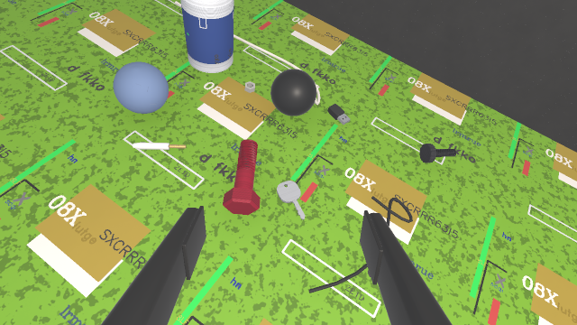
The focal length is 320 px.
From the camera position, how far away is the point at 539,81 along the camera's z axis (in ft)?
2.273

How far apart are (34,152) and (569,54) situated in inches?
35.24

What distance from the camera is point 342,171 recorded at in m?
0.374

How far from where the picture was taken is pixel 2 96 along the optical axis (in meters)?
0.361

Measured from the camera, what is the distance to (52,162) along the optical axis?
0.325 m

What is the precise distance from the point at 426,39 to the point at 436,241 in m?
0.593

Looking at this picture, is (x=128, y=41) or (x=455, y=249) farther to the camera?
(x=128, y=41)

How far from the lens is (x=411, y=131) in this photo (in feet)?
1.405

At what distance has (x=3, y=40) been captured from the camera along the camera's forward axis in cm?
40.8

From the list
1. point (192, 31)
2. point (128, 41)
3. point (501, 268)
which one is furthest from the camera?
point (128, 41)

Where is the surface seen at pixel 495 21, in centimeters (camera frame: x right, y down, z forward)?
(43.0, -29.3, 66.5)

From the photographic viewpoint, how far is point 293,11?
0.545 meters

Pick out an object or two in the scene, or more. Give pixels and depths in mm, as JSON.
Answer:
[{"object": "key", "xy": [290, 195], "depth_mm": 343}, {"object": "ball", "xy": [293, 92], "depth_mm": 366}, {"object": "bolt", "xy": [243, 182], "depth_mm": 317}, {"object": "USB stick", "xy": [338, 114], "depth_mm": 411}, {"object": "nut", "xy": [250, 88], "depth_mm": 417}, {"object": "plug", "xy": [157, 145], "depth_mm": 347}]

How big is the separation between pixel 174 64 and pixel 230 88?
0.085 metres

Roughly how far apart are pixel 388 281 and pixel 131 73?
338 mm

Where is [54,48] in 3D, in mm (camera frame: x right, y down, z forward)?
(-302, -147, 413)

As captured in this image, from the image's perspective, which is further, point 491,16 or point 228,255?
point 491,16

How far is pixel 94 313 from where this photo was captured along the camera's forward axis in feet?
0.849
